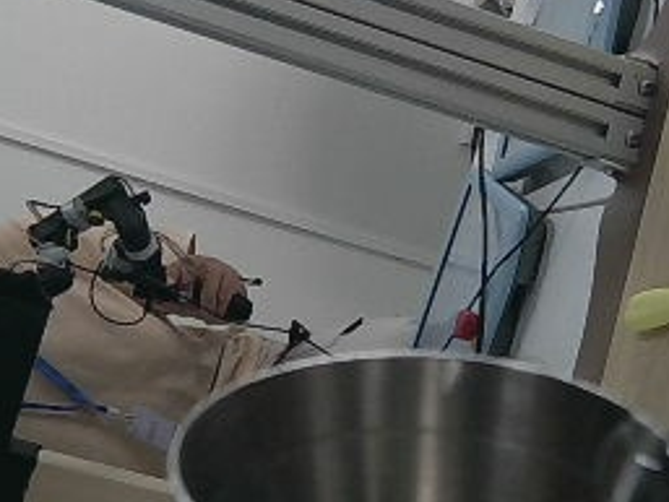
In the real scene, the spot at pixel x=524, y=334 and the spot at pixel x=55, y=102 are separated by 1699 millimetres, point to point.
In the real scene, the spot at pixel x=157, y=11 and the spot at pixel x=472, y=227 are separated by 649 millimetres, point to point.
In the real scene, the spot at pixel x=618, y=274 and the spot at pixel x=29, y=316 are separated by 738 millimetres, point to point.
